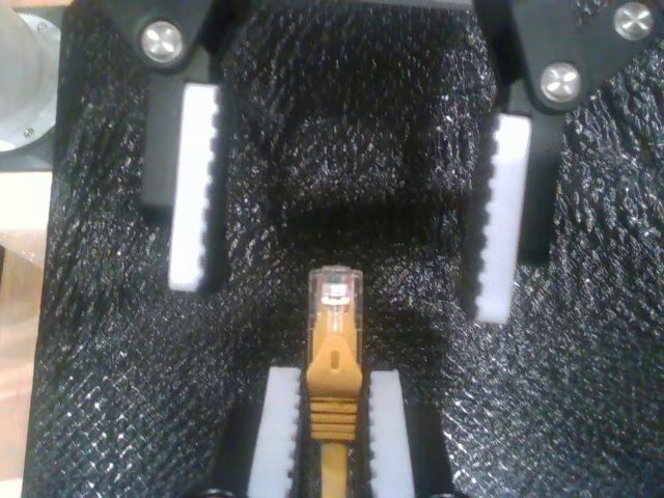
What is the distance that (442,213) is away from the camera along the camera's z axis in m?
0.411

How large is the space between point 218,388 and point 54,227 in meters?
0.158

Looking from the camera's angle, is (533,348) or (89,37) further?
(89,37)

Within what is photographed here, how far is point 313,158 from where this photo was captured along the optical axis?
0.422 m

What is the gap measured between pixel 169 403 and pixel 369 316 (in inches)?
5.48

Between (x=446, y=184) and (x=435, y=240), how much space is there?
0.124 feet

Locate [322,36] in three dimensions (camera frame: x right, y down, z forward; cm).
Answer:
(-1.2, -14.4, 43.5)

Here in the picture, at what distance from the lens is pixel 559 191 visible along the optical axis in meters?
0.409

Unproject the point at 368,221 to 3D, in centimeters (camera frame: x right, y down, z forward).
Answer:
(1.9, -1.6, 41.4)

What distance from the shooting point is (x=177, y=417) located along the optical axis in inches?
15.90

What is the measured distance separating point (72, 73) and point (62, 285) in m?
0.149

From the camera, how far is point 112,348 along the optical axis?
1.360 feet

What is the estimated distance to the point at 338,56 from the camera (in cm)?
43.1

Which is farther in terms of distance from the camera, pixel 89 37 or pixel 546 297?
pixel 89 37

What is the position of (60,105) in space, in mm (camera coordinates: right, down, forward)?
(-194, -98, 443)

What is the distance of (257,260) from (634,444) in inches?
10.12

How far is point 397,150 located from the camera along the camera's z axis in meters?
0.418

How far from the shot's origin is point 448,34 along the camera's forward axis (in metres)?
0.428

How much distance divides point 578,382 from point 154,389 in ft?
0.873

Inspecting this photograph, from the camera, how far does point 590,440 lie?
15.11 inches
